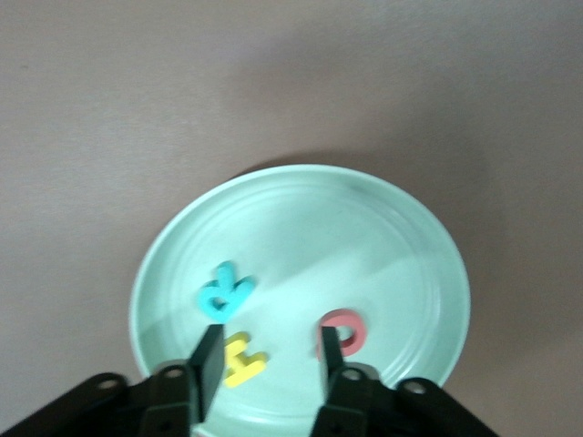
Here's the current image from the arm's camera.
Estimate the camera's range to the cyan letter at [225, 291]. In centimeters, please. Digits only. 21.5
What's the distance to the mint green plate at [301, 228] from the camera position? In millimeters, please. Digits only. 212
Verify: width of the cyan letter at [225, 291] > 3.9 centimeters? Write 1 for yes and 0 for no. 0
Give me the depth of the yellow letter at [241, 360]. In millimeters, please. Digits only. 233
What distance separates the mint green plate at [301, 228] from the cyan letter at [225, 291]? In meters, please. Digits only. 0.060
